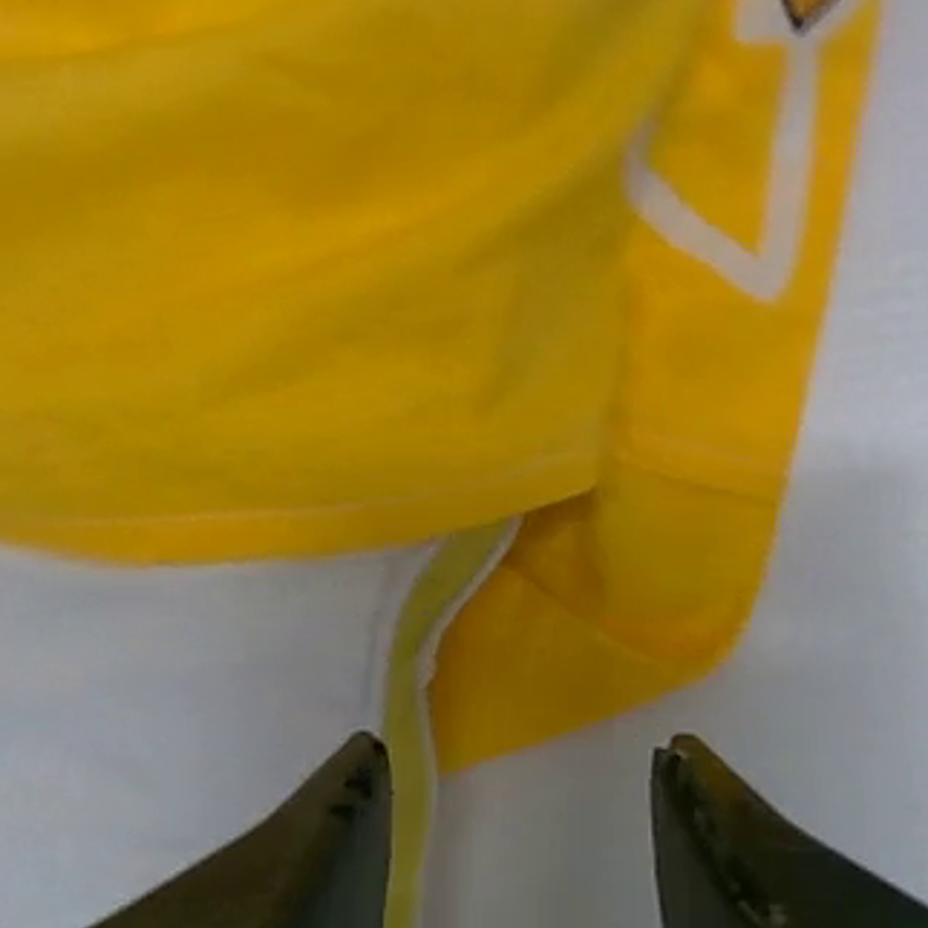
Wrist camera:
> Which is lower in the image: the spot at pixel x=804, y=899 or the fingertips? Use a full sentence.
The spot at pixel x=804, y=899 is lower in the image.
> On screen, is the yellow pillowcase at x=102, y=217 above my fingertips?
Yes.
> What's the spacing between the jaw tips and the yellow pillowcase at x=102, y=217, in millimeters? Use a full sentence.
The straight-line distance between the gripper tips and the yellow pillowcase at x=102, y=217 is 137 mm.
